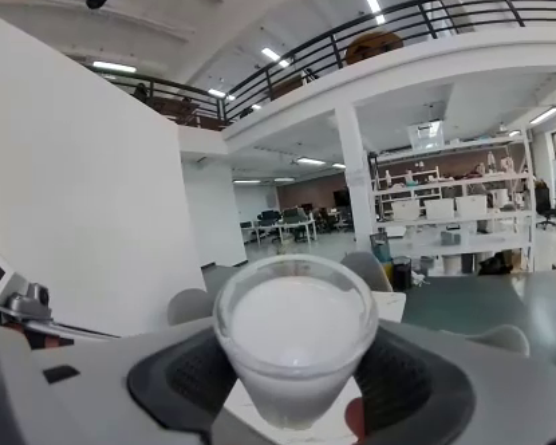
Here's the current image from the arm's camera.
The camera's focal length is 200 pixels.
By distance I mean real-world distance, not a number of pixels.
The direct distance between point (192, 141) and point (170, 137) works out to 1.98 metres.
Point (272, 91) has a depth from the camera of 3.19 metres.
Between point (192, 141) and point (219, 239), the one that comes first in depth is point (192, 141).
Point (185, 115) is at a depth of 3.61 metres.
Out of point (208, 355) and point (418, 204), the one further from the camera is point (418, 204).
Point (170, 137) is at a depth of 1.56 metres.
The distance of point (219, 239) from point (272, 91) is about 3.43 metres.
